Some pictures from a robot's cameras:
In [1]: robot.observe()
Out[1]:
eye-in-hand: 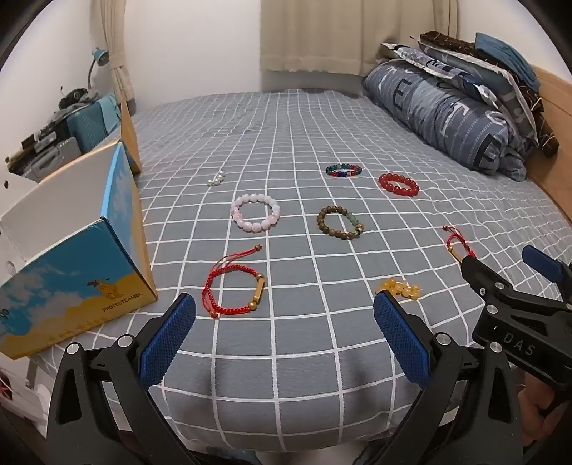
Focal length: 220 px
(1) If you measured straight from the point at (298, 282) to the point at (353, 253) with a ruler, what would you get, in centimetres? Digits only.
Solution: 7.7
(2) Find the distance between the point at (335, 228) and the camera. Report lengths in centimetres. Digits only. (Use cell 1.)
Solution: 28.0
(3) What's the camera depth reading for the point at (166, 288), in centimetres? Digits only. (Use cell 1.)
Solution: 21.4
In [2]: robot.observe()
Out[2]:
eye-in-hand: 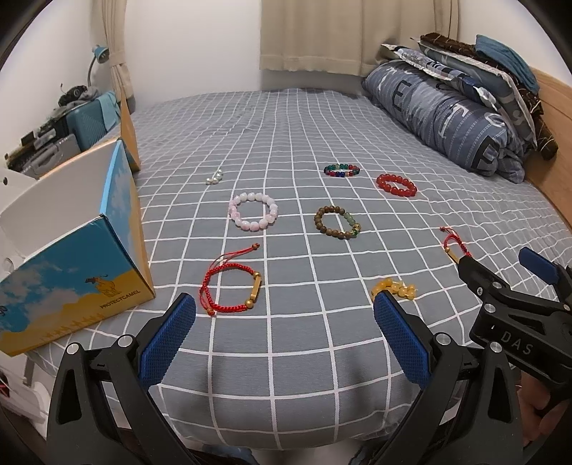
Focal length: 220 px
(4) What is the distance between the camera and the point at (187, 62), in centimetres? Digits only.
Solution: 87.7
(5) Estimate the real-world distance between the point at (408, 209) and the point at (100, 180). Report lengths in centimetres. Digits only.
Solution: 52.2
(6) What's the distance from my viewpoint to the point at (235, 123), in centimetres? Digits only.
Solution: 72.6
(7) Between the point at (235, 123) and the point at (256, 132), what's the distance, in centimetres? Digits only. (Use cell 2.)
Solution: 16.5
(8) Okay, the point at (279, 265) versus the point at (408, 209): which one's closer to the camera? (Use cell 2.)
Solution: point at (279, 265)
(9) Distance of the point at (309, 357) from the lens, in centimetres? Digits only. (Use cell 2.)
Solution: 15.8
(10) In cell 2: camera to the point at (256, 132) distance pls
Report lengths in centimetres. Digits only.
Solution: 63.1
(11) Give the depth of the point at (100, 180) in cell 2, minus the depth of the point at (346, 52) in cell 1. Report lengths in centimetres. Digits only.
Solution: -52.2
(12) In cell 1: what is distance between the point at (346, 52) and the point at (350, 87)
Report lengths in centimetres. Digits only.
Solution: 26.8
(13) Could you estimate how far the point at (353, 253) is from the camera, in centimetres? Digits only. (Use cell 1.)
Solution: 24.9
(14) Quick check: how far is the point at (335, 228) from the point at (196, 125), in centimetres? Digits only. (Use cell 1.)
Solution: 78.6
